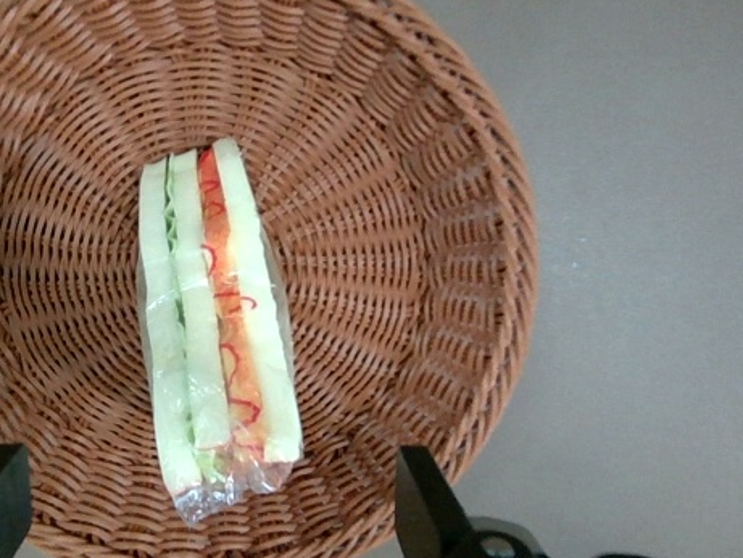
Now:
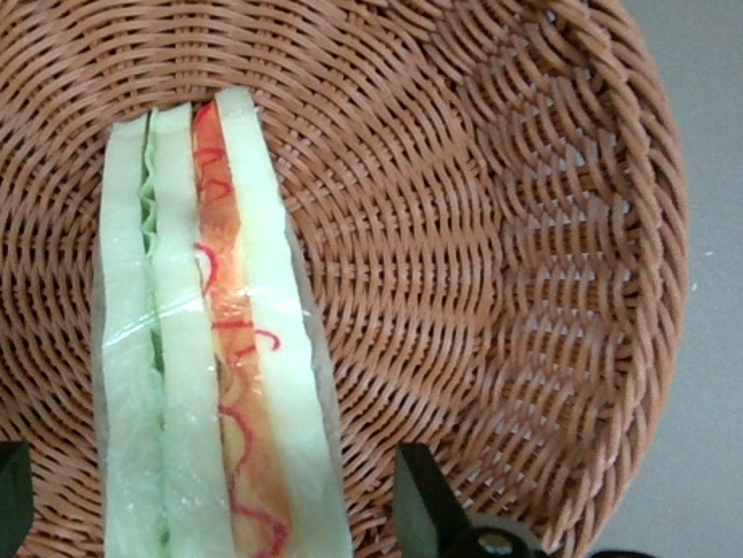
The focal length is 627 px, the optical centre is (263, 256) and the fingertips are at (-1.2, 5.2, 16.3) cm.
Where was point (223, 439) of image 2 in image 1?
[222, 361]
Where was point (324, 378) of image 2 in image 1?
[284, 324]
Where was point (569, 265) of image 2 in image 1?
[466, 251]
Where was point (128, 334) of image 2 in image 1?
[161, 302]
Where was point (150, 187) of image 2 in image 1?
[171, 209]
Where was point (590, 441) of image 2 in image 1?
[480, 372]
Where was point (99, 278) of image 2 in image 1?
[140, 269]
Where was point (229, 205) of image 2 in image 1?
[223, 219]
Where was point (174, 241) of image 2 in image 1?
[188, 243]
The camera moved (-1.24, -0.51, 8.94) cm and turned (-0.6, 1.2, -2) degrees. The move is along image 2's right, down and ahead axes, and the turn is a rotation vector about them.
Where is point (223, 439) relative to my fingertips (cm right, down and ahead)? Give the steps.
Match in image 1: (222, 361)
Lens distortion: small
With the camera's turn undone = (222, 361) rotated by (0.6, -1.2, 2) degrees = (205, 353)
Parallax in y = 353 - 439 = -86 px
Pixels from centre = 353 - 256 = 97 px
Depth = (focal length · move down - pixels from centre · move ahead) / parallax = (627 · (-0.51) - 97 · 8.94) / (-86) = (-319.77 - 867.18) / (-86) = -1186.95 / (-86) = 13.8 cm
Right of the camera = (x - centre x) · depth / focal length = (223 - 263) · 13.8 / 627 = -0.9 cm
Down from the camera = (y - centre y) · depth / focal length = (439 - 256) · 13.8 / 627 = 4.0 cm
From the fingertips = (right, down, depth) - fingertips = (-0.9, 4.0, 13.8) - (-1.2, 5.2, 16.3) = (0.3, -1.2, -2.5) cm
Between the fingers? maybe
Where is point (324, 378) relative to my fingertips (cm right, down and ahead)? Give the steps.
Match in image 1: (284, 324)
Lens distortion: small
With the camera's turn undone = (284, 324) rotated by (0.6, -1.2, 2) degrees = (269, 318)
Parallax in y = 318 - 378 = -60 px
Pixels from centre = 318 - 256 = 62 px
Depth = (focal length · move down - pixels from centre · move ahead) / parallax = (627 · (-0.51) - 62 · 8.94) / (-60) = (-319.77 - 554.28) / (-60) = -874.05 / (-60) = 14.6 cm
Right of the camera = (x - centre x) · depth / focal length = (324 - 263) · 14.6 / 627 = 1.4 cm
Down from the camera = (y - centre y) · depth / focal length = (378 - 256) · 14.6 / 627 = 2.8 cm
From the fingertips = (right, down, depth) - fingertips = (1.4, 2.8, 14.6) - (-1.2, 5.2, 16.3) = (2.6, -2.4, -1.7) cm
Between the fingers? no
